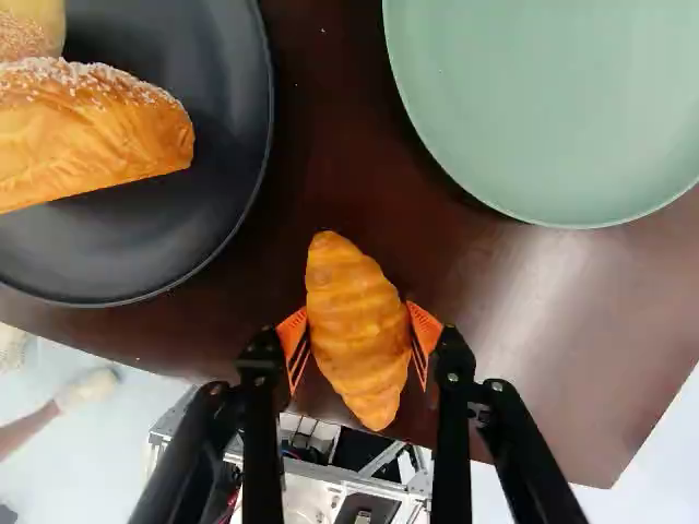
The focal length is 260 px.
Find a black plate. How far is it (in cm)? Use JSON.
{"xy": [120, 245], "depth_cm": 17.4}
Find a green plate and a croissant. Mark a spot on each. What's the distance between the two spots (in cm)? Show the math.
Green plate: at (557, 106), depth ~ 16.5 cm
Croissant: at (357, 316), depth ~ 14.7 cm
Difference in the image plane ~ 18.6 cm
Depth difference = 16.5 - 14.7 = 1.8 cm
Total distance = sqrt(difference in the image plane**2 + depth difference**2) = sqrt(18.6**2 + 1.8**2) = 18.7 cm
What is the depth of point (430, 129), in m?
0.158
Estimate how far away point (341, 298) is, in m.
0.148
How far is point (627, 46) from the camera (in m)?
0.158
